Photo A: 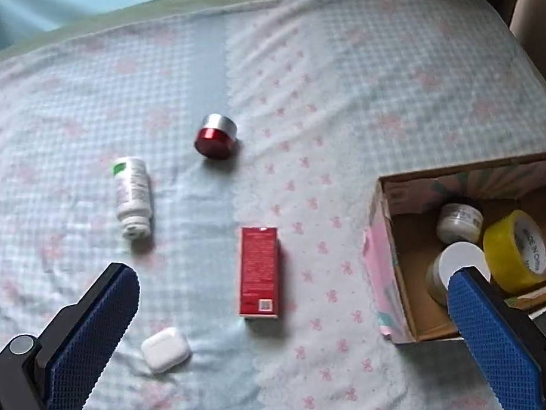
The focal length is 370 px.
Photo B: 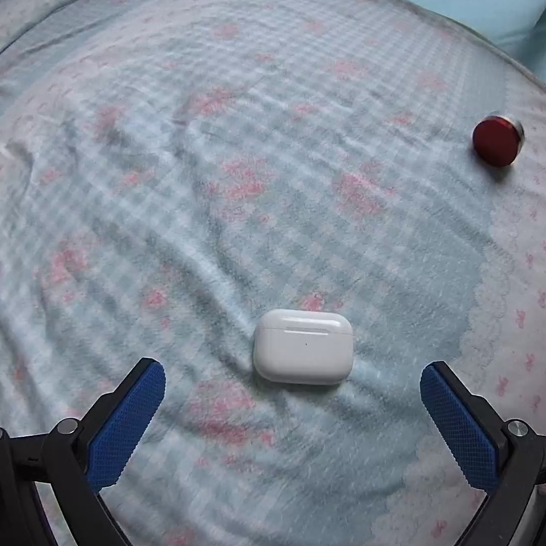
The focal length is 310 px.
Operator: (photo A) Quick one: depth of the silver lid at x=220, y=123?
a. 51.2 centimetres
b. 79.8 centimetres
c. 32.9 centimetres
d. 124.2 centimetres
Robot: a.
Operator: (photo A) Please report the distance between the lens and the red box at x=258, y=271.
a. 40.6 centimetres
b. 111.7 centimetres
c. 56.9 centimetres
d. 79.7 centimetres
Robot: a.
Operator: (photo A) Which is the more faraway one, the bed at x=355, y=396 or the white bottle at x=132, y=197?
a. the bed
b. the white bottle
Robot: b.
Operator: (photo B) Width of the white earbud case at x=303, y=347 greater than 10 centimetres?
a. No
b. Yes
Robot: a.
